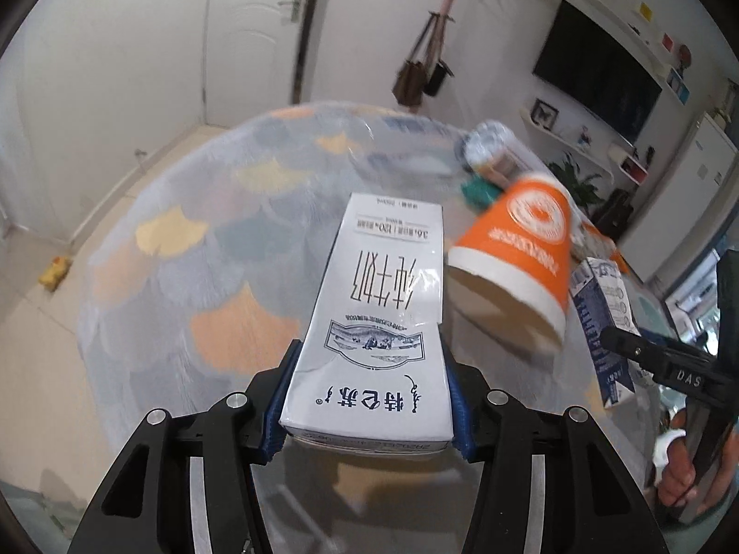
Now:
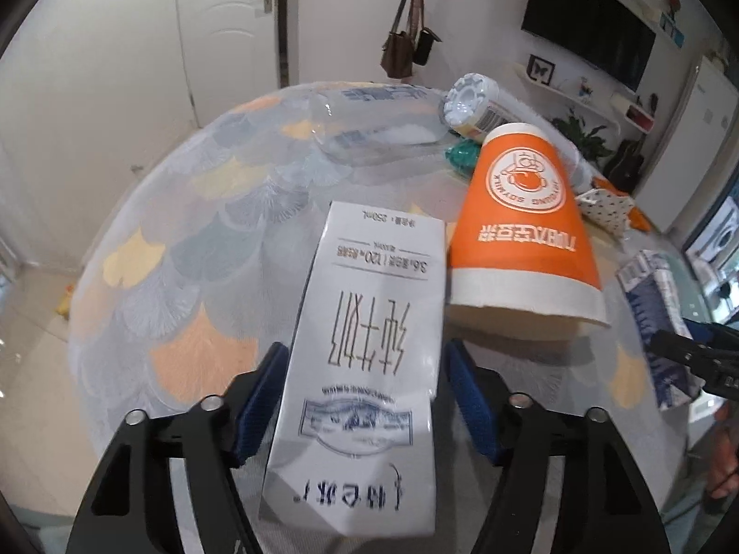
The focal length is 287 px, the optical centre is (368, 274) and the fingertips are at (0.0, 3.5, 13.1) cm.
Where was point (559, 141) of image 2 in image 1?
[562, 189]
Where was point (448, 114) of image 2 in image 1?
[469, 154]
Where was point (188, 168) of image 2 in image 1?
[230, 159]
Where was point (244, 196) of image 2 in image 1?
[286, 195]
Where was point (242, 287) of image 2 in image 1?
[286, 273]
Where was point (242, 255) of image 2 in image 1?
[286, 246]
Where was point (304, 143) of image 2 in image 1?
[339, 157]
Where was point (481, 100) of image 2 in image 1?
[500, 147]
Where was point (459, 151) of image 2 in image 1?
[473, 187]
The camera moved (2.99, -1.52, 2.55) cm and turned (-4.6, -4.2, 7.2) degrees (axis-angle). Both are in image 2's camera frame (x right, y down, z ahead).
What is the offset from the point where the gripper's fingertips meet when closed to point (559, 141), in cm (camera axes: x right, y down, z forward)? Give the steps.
Match in image 1: (562, 189)
Lens distortion: too large to triangulate
Depth by eye ~ 18.2 cm
Right of the camera ~ 16.1 cm
Down from the camera ~ -11.2 cm
From the fingertips = (right, down, depth) - fingertips = (16.1, -11.2, 18.2) - (0.0, 3.5, 13.1) = (16.1, -14.7, 5.1) cm
Between the fingers? no
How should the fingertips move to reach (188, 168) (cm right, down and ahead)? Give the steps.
Match in image 1: (230, 159)
Lens distortion: too large to triangulate
Depth by eye ~ 18.6 cm
Right of the camera ~ -14.5 cm
Down from the camera ~ -8.5 cm
From the fingertips = (right, down, depth) - fingertips = (-14.5, -8.5, 18.6) - (0.0, 3.5, 13.1) = (-14.5, -12.0, 5.5) cm
Between the fingers? no
